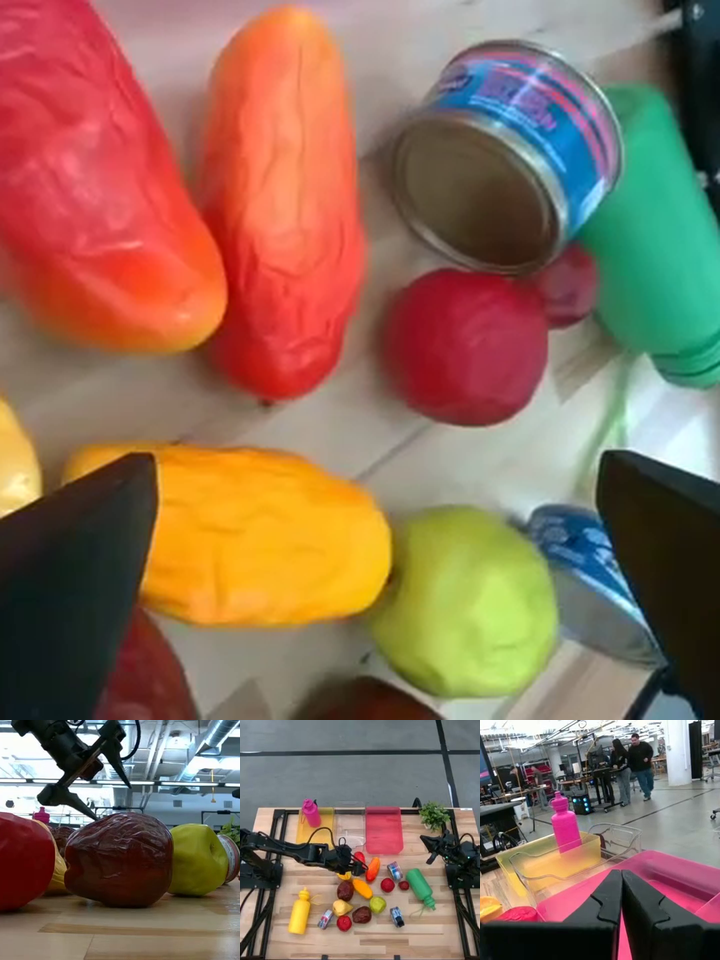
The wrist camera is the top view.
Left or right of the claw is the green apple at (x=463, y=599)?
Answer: Right, no doubt.
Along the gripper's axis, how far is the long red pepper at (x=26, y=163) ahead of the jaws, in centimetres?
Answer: About 5.6 cm.
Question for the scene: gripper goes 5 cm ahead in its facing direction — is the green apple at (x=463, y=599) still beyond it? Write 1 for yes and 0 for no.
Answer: 1
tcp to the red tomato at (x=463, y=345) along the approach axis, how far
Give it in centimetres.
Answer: Roughly 13.5 cm ahead of the tips.
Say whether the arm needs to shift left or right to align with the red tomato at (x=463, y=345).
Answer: The answer is right.
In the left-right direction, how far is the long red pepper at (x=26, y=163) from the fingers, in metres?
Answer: About 0.078 m left.
